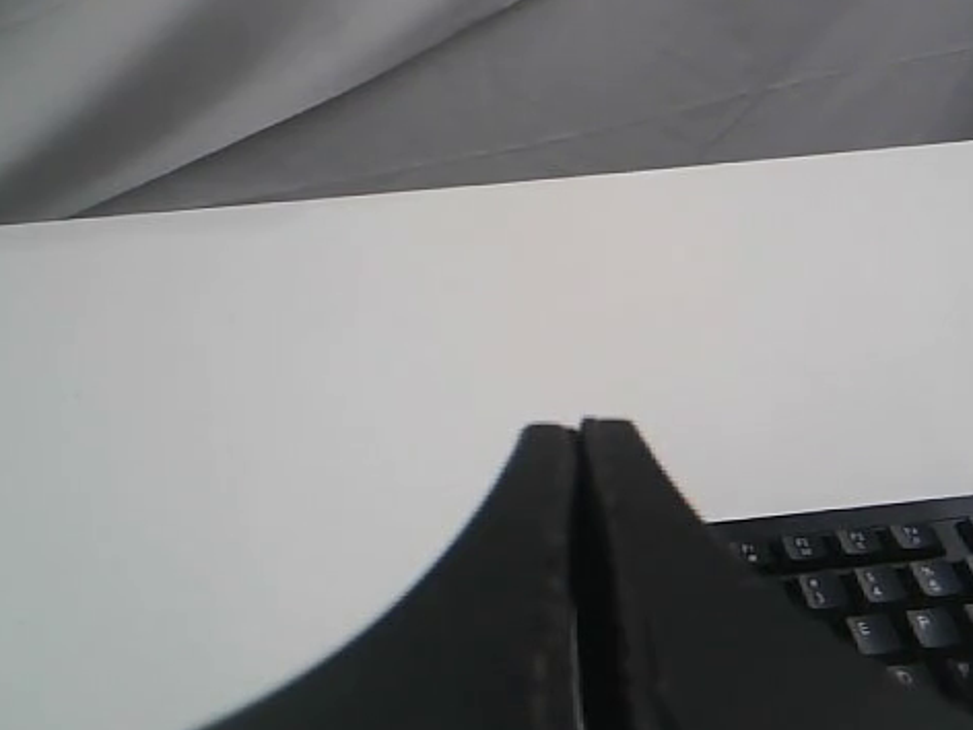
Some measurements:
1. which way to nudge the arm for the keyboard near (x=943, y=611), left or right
right
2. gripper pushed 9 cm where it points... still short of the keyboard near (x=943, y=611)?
yes
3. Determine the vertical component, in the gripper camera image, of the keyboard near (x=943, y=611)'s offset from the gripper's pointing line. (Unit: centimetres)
14.5 down
